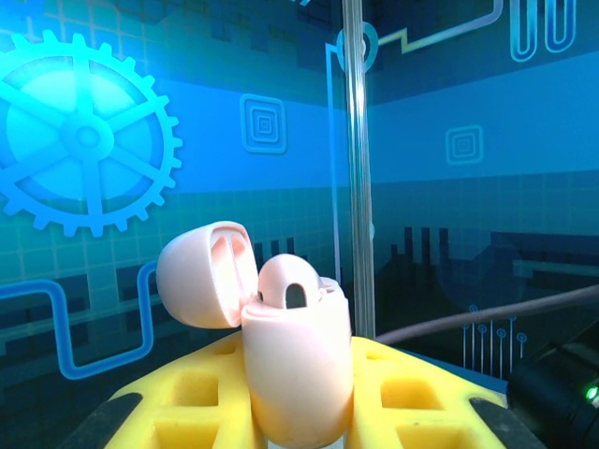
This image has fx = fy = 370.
closer to camera (the pale pink charging case at (298, 369) vs the surface at (32, 313)) - The pale pink charging case at (298, 369)
closer to camera (the surface at (583, 276) vs the surface at (480, 208)) - The surface at (583, 276)
closer to camera (the surface at (477, 222) vs the surface at (129, 326)) - The surface at (129, 326)
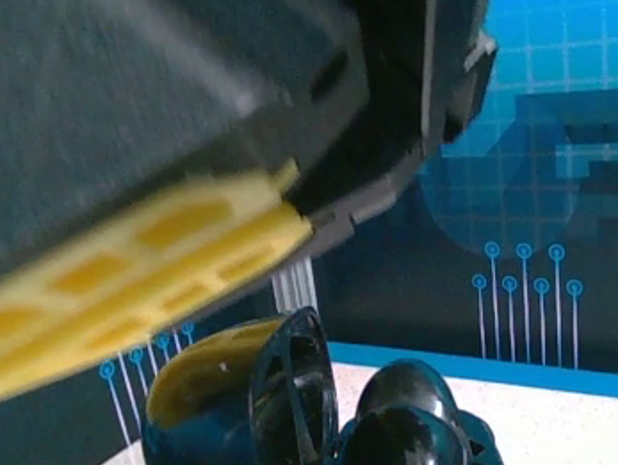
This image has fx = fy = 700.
closer to camera (the surface at (617, 145) vs the surface at (545, 341)) - The surface at (617, 145)
closer to camera (the surface at (248, 357) vs the surface at (383, 114)) - The surface at (248, 357)
closer to camera (the surface at (615, 189) vs the surface at (342, 227)) - The surface at (342, 227)
